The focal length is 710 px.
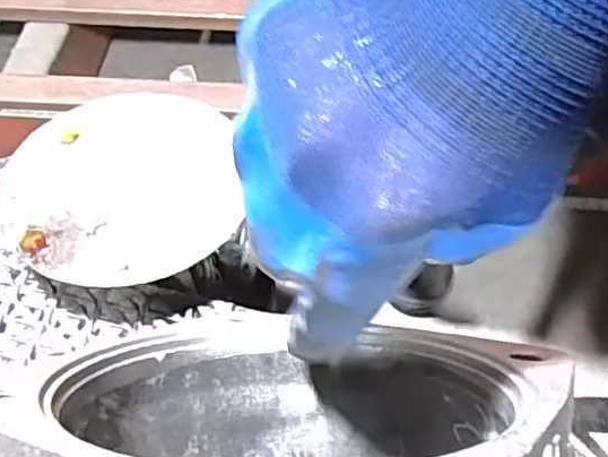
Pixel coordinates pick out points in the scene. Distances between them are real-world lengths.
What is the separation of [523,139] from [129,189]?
33.0cm

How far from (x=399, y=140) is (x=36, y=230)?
0.329m

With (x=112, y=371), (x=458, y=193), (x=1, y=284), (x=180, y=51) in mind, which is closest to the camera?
(x=458, y=193)

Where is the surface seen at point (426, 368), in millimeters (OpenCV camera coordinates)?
(44, 51, 259)

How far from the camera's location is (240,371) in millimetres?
279

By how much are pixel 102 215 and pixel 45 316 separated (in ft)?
0.249

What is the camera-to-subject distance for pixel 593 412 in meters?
0.428

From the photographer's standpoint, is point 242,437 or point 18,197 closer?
point 242,437

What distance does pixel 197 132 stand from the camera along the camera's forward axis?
1.610 ft

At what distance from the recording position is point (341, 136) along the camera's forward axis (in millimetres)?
176

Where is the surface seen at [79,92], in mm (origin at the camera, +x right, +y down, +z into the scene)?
(-221, -134, 700)

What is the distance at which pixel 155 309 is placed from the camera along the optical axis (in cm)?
45.4

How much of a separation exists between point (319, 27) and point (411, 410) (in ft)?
0.481

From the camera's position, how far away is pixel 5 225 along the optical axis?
0.450 metres

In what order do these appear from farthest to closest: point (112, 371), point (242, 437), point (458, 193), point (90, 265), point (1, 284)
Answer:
point (1, 284), point (90, 265), point (242, 437), point (112, 371), point (458, 193)

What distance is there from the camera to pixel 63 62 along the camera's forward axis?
82.0cm

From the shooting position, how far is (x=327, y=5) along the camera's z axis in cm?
18.9

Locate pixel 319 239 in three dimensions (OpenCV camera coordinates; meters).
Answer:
(0.004, 0.003, 0.190)

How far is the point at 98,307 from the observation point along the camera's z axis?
458mm

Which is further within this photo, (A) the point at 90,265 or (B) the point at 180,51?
(B) the point at 180,51

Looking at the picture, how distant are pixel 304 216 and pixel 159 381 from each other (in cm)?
10.6

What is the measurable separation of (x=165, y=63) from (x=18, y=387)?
23.18 inches

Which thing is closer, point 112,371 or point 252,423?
point 112,371
